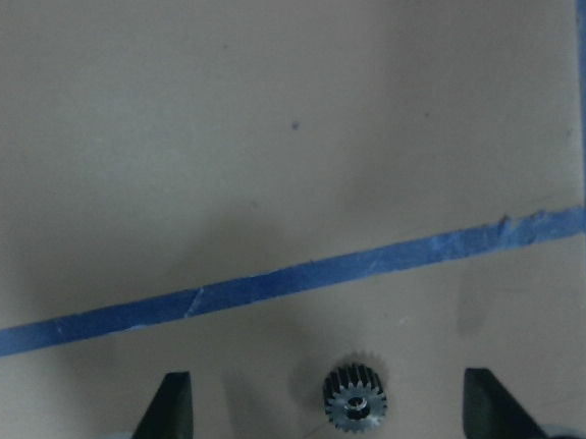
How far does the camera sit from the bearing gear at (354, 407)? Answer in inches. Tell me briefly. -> Maybe 6.7 inches.
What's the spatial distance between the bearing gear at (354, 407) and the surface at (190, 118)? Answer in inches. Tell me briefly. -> About 4.5 inches.
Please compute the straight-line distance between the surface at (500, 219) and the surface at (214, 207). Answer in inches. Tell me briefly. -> Around 3.7 inches.
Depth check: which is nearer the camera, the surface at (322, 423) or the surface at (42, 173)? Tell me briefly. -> It looks like the surface at (42, 173) is nearer.
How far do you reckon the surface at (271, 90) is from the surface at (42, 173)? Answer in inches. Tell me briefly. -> Looks like 3.0 inches.
